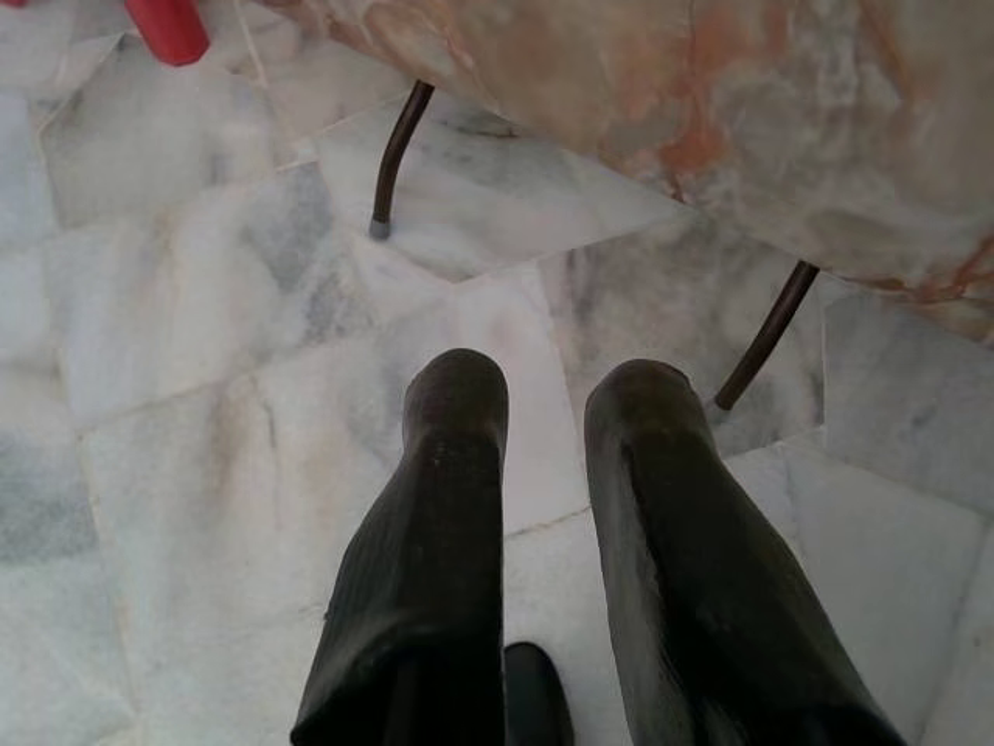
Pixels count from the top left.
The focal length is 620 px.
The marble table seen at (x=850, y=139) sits 41.7 cm from the camera.
